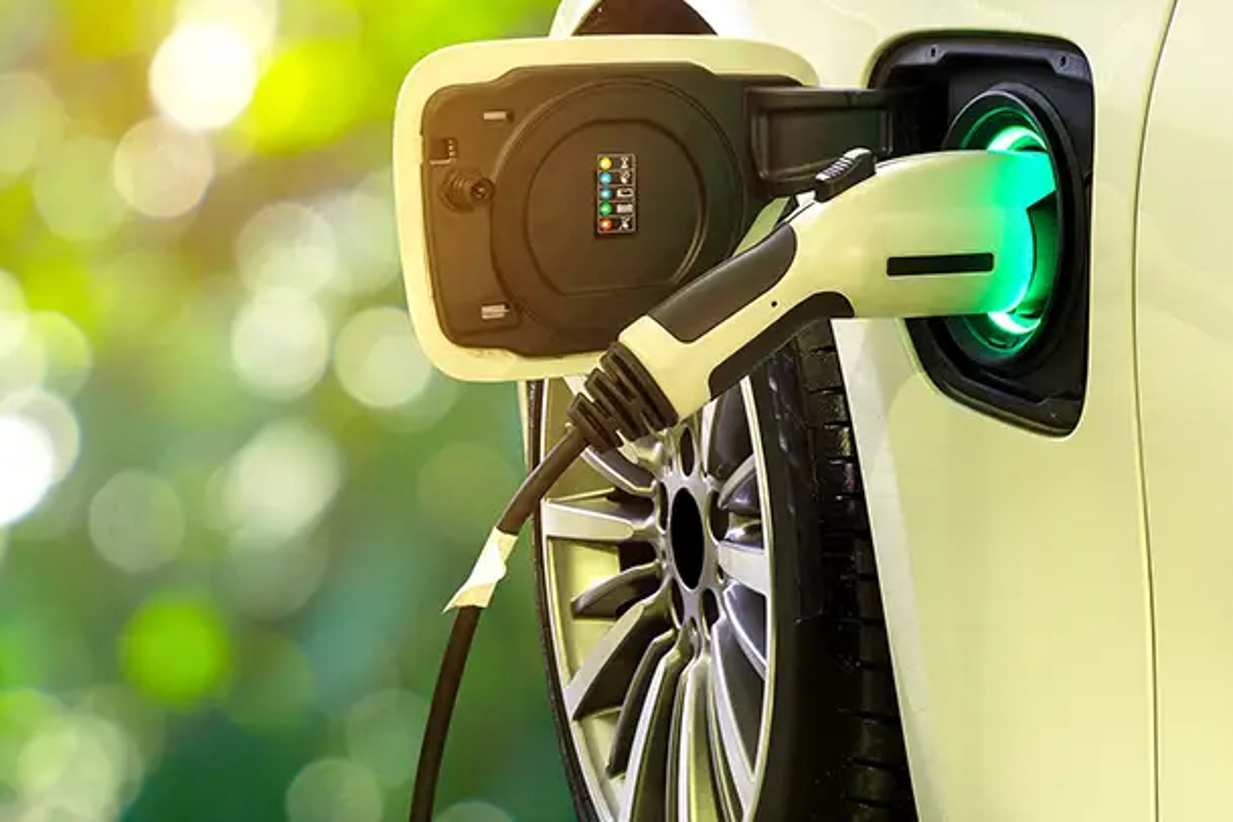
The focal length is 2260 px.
I'd like the real length of the black plastic trim near (1074, 158), please. (Unit: centimeters) Return JSON. Answer: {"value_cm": 19.7}
How far should the jaws open to grab the charging plug handle? (Unit: centimeters) Return JSON. Answer: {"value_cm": 6.0}
Please tell me how long the charging plug handle is. (Unit: centimeters) Return JSON. Answer: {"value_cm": 26.7}
Depth check: which is nearer the camera, the wheel spoke near (733, 711) or the black plastic trim near (1074, 158)? Return JSON. Answer: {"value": "black plastic trim"}
Can you estimate how wide the wheel spoke near (733, 711) actually is? (Unit: centimeters) Return JSON. Answer: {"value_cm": 3.0}
How far from the camera would you say the charging plug handle is? (Unit: centimeters) Return JSON. Answer: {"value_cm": 113.6}
